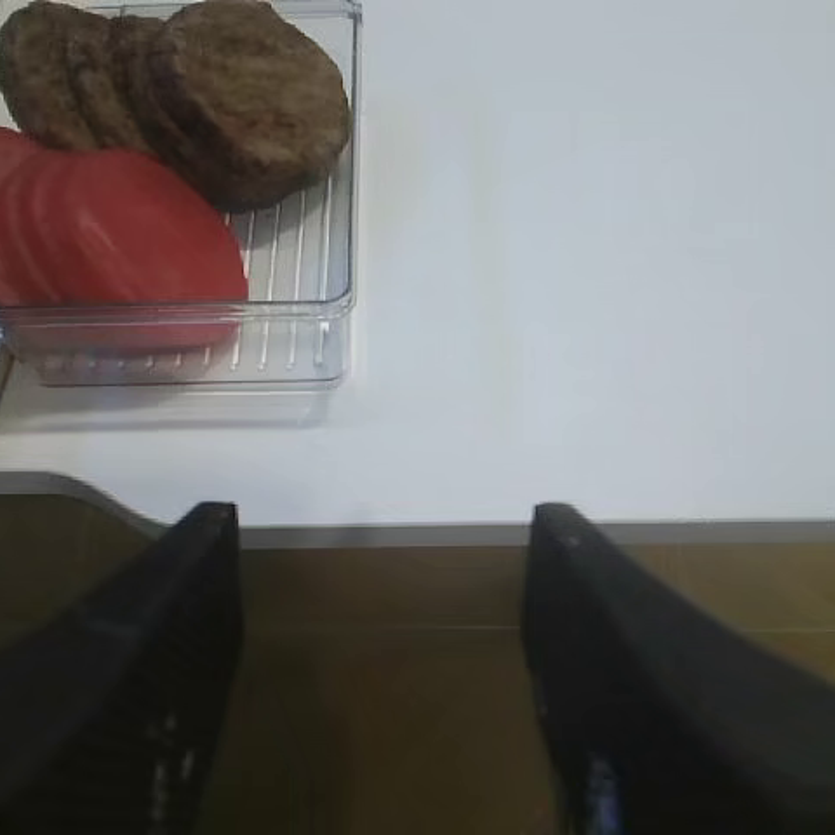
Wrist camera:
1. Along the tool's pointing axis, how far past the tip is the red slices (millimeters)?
The approach depth from the fingertips to the red slices is about 192 millimeters.
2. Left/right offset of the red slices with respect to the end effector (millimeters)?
The lateral shift required before the jaws line up with the red slices is 91 millimeters left.
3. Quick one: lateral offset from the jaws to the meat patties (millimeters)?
Measured sideways from the fingers, the position of the meat patties is 53 millimeters left.
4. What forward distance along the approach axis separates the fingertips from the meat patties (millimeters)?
In the pointing direction, the distance still to close between the jaws and the meat patties is 272 millimeters.
